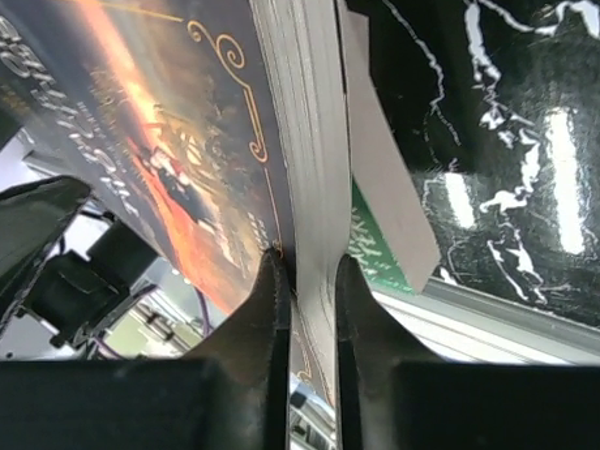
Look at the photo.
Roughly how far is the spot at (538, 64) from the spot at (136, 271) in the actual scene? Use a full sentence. The actual distance between the spot at (538, 64) and the spot at (136, 271) is close to 50.6 cm.
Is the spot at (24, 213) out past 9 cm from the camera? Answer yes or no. Yes
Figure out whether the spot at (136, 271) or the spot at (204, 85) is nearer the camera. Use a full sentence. Of the two, the spot at (204, 85) and the spot at (136, 271), the one nearest the camera is the spot at (204, 85).
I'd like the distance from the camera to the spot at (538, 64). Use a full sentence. Looking through the camera, the spot at (538, 64) is about 14.2 cm away.
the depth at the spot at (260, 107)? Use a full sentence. Relative to the camera, the spot at (260, 107) sits at a depth of 10.6 cm.
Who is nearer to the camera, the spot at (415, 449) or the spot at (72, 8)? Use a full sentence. From the camera's viewpoint, the closer of the spot at (415, 449) and the spot at (72, 8) is the spot at (415, 449).
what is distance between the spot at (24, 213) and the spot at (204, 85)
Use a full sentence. Taking depth into account, the spot at (24, 213) and the spot at (204, 85) are 11.5 cm apart.
